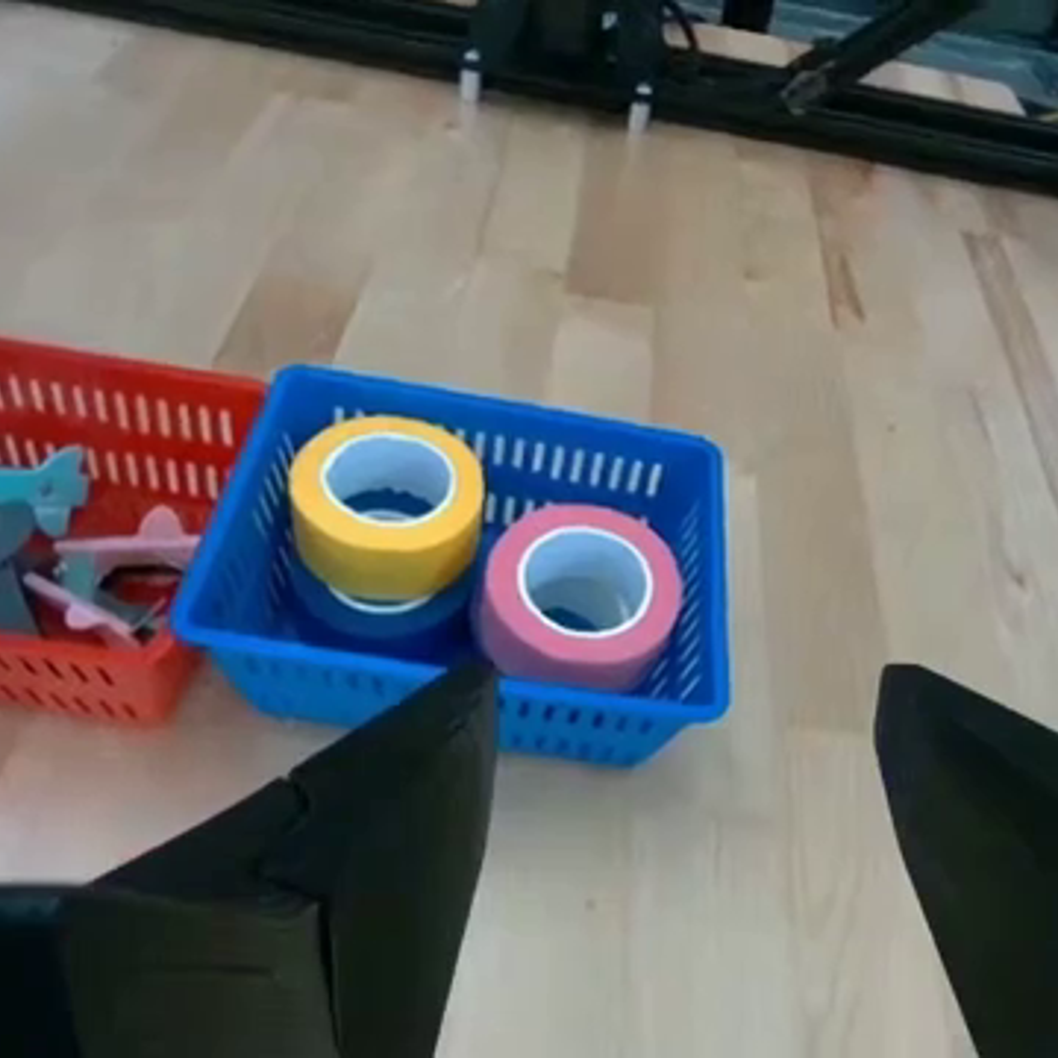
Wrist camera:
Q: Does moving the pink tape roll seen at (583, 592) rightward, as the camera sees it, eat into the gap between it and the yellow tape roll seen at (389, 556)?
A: no
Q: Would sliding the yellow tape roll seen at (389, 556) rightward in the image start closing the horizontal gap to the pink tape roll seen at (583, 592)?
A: yes
